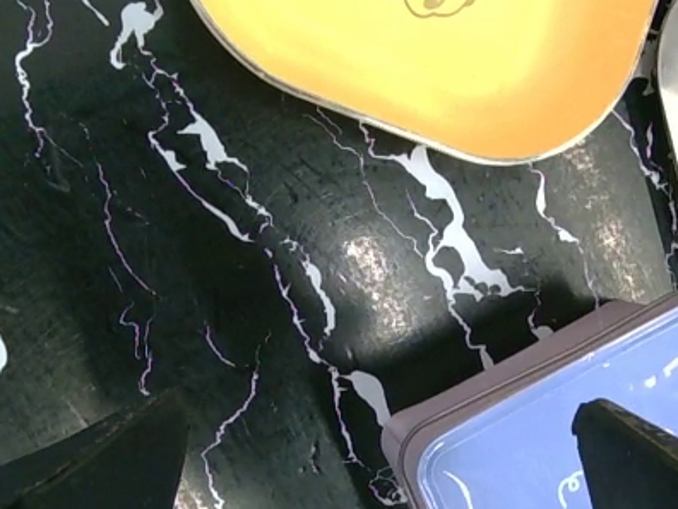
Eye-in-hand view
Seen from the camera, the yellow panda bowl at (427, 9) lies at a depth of 23 cm.
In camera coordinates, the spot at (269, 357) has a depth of 22 cm.
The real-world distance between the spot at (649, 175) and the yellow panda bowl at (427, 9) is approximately 11 cm.
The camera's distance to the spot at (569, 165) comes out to 24 cm.
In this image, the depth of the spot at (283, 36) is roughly 21 cm.
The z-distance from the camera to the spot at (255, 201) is 22 cm.
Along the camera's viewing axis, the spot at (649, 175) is 25 cm out.
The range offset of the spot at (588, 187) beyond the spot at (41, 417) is 3 cm.
